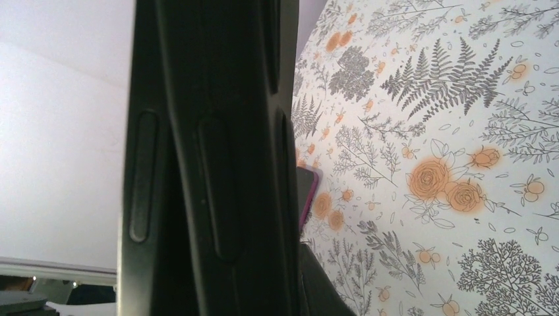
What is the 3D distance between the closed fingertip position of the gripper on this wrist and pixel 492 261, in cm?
21.5

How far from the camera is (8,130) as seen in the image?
2.029 feet

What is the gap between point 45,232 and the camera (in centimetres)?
75.3

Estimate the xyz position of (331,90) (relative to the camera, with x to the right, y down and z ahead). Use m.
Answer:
(0.090, -0.126, 0.507)

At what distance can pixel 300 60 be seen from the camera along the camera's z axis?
2.147 feet

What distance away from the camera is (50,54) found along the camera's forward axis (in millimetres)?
575

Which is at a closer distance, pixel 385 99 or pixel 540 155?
pixel 540 155

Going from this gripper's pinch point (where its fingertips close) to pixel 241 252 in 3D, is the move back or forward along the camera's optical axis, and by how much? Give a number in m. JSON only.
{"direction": "back", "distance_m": 0.045}

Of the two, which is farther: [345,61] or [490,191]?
[345,61]

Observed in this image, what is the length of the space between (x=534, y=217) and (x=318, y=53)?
18.86 inches

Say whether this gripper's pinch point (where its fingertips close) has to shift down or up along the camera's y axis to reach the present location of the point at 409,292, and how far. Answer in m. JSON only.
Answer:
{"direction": "down", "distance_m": 0.095}

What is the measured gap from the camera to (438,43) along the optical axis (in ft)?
1.090

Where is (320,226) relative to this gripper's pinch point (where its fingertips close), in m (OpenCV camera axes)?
(0.057, 0.064, 0.324)

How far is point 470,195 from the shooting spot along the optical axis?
25.2 cm

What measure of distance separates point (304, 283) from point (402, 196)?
28.1 centimetres

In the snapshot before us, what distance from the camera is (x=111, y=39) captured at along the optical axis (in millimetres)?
592

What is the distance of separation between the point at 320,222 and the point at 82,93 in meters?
0.592

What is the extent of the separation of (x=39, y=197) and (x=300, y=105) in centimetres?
69.0

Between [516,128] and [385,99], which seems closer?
[516,128]

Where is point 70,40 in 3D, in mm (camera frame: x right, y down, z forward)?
(-431, -246, 573)

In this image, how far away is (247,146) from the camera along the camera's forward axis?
0.164 feet

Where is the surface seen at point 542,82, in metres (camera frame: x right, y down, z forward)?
(0.215, -0.064, 0.230)

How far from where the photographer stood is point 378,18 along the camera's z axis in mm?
449

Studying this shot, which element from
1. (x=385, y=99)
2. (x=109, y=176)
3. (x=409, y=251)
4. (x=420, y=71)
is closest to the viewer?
(x=409, y=251)

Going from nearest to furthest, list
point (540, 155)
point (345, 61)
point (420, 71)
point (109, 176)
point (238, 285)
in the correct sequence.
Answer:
point (238, 285)
point (540, 155)
point (420, 71)
point (345, 61)
point (109, 176)

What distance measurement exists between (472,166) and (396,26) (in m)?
0.249

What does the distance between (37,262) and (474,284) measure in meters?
1.026
